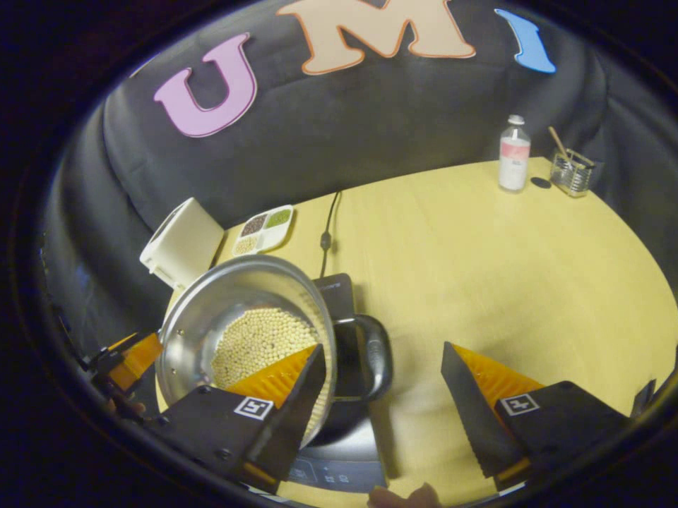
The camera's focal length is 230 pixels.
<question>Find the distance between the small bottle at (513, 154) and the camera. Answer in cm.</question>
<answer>The depth is 29.4 cm.</answer>
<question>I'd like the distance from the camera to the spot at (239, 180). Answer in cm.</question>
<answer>That's 49.0 cm.</answer>
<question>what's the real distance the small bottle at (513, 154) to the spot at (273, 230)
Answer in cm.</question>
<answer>It comes to 53.1 cm.</answer>
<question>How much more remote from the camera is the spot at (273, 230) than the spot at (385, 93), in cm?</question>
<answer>It's 16.4 cm deeper.</answer>
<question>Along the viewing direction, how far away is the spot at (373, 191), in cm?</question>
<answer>Around 49.3 cm.</answer>
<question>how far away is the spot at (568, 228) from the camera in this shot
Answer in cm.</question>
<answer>Maybe 24.7 cm.</answer>
